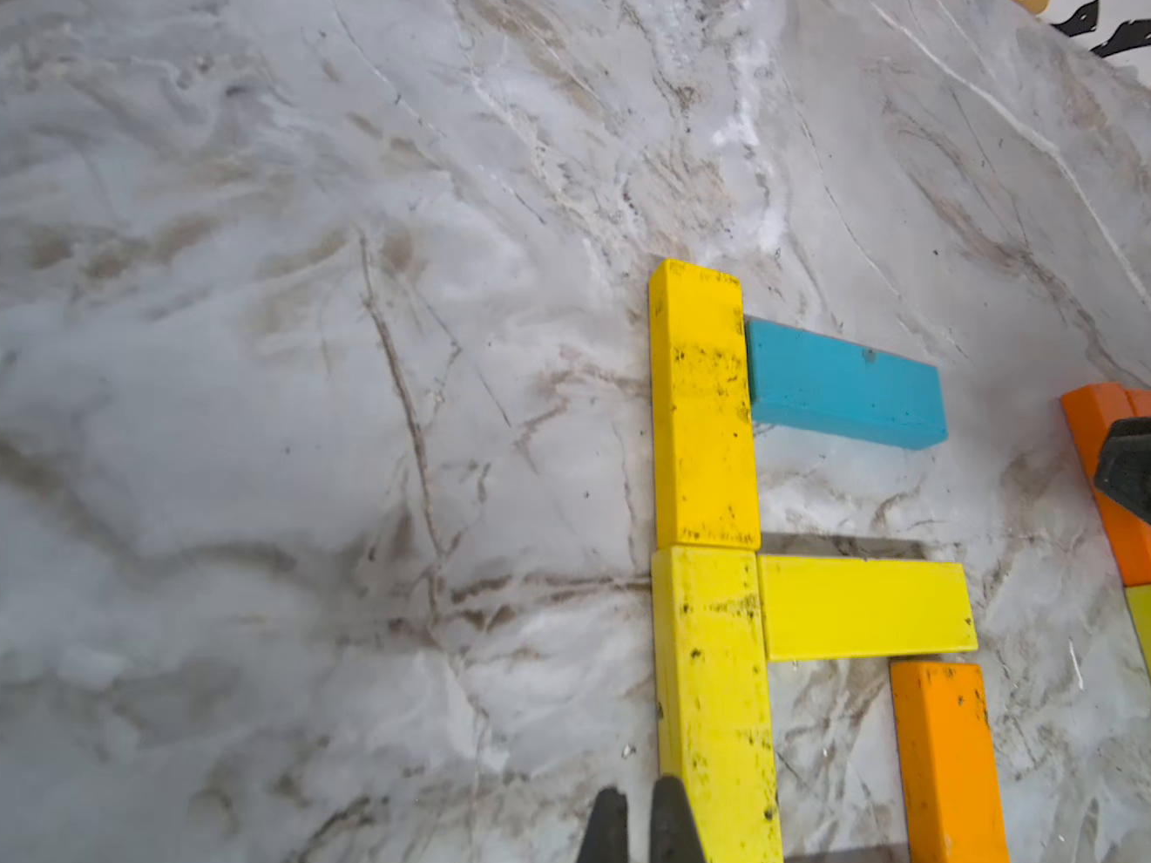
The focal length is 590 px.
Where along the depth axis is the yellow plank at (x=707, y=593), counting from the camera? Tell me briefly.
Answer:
Somewhere near 168 mm.
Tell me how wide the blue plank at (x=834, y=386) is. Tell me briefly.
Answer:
About 33 mm, judging by the image.
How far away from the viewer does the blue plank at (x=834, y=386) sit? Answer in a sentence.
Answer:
Its depth is about 209 mm.
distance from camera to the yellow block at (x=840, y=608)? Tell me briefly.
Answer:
About 185 mm.
